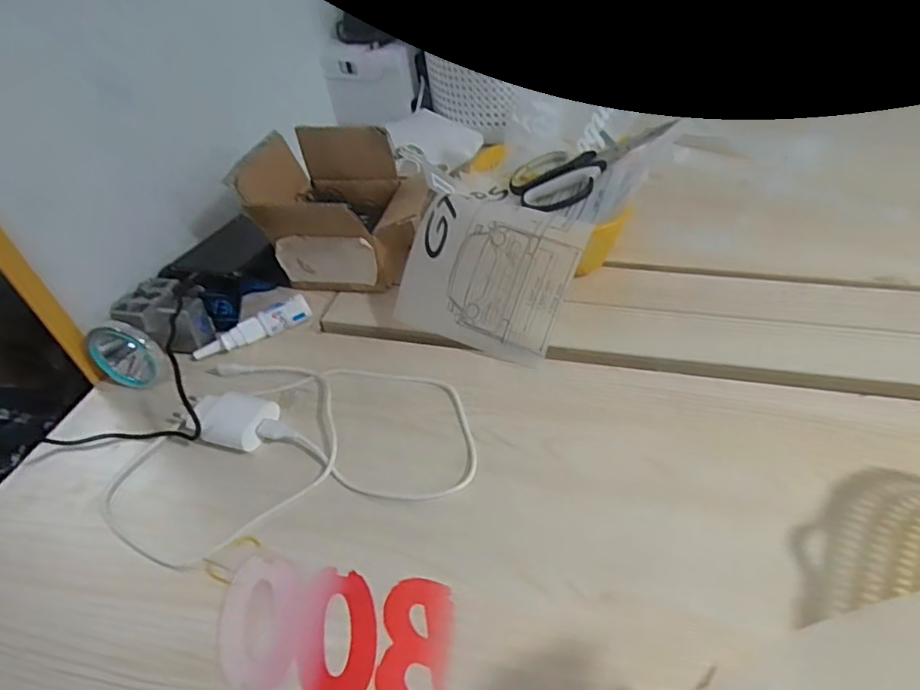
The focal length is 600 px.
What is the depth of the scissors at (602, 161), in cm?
60.6
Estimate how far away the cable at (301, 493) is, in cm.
45.8
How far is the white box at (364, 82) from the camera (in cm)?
80.8
